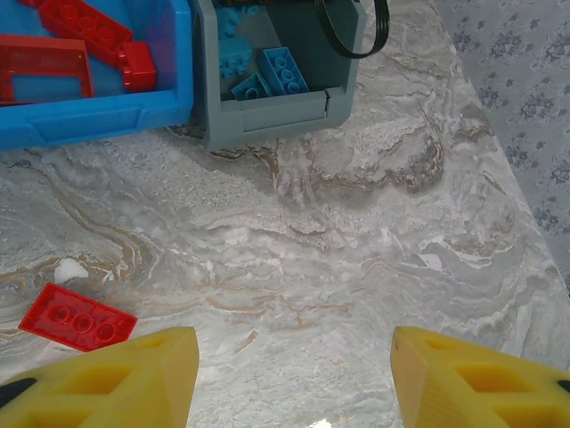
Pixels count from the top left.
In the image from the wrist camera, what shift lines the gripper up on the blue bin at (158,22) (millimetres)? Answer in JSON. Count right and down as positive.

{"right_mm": -103, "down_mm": -90}

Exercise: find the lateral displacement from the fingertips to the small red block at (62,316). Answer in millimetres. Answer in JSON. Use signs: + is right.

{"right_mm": -153}

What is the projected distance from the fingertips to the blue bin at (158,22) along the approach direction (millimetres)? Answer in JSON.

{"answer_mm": 231}

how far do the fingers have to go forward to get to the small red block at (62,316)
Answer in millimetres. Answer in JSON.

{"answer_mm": 108}

